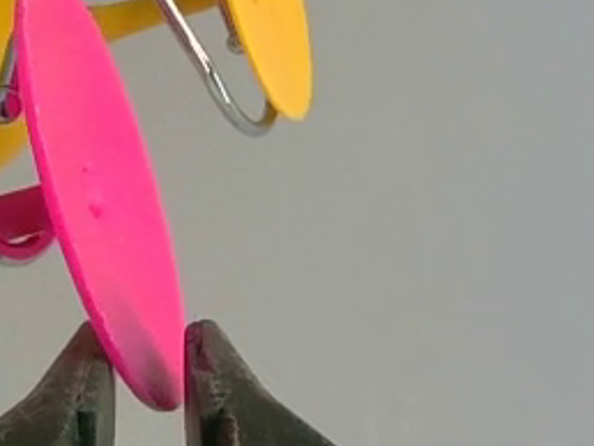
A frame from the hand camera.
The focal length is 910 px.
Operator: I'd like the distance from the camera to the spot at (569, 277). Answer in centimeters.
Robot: Maybe 50.2 cm.
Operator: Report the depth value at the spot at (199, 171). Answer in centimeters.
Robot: 55.3 cm or so.
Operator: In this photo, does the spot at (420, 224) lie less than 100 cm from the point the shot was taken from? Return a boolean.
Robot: true
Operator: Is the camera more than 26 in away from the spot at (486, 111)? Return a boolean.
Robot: false
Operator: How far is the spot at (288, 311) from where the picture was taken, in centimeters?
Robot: That's 55.1 cm.
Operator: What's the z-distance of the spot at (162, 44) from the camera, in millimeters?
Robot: 546 mm or so.
